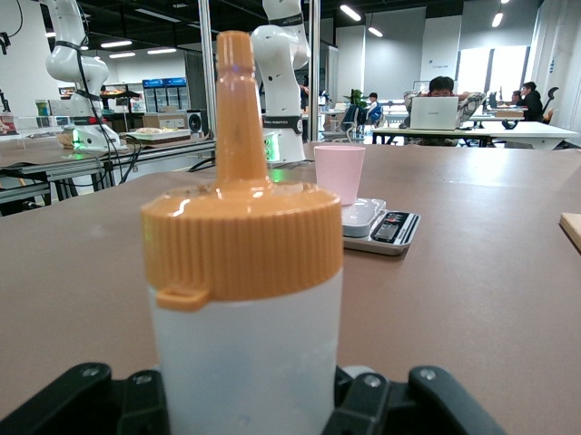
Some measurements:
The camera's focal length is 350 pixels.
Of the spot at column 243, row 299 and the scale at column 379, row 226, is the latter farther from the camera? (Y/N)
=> Y
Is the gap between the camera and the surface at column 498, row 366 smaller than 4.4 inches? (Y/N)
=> N
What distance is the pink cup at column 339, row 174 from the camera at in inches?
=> around 19.8 inches
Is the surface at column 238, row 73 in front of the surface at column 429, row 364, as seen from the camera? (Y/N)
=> Y
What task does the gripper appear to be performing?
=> The gripper appears to be grasping or holding a squeeze bottle at the table.
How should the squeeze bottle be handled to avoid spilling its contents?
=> It should be gripped gently around its body and kept upright, without being squeezed hard.
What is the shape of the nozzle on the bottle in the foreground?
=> The nozzle is a tall, tapered cone with a small rounded tip.
